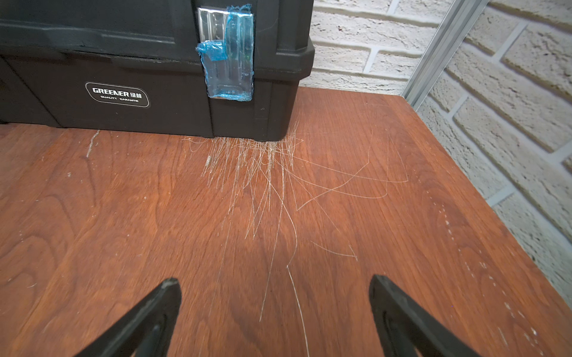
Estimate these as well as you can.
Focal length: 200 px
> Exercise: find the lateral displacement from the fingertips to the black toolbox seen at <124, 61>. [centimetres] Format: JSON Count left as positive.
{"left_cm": 14.0}
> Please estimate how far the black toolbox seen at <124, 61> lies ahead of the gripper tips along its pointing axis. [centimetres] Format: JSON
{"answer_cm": 14.0}
